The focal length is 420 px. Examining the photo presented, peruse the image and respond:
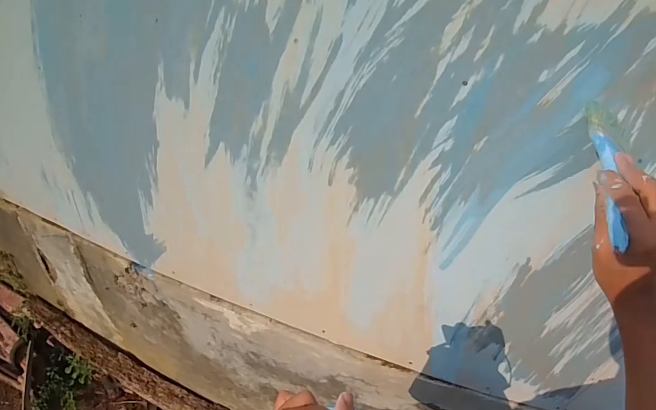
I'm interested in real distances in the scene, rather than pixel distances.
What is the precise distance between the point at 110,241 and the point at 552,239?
95.7cm

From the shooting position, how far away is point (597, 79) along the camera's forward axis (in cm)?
38.0

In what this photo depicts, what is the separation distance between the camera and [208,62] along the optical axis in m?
0.562

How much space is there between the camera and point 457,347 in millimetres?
714

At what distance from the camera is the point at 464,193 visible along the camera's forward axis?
53.4 centimetres

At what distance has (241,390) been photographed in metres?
1.165

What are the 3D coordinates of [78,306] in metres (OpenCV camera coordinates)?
(-0.957, 0.313, 1.363)

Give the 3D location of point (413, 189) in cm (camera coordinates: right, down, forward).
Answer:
(11.4, -2.2, 56.2)

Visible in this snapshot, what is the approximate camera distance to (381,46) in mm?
463

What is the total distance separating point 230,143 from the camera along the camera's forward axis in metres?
0.633

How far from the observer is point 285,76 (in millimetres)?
533

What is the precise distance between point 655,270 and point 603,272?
51 millimetres

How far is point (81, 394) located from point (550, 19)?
1.829 metres

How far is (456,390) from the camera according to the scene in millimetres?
789

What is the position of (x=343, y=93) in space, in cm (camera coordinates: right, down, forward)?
(1.5, -13.9, 51.8)
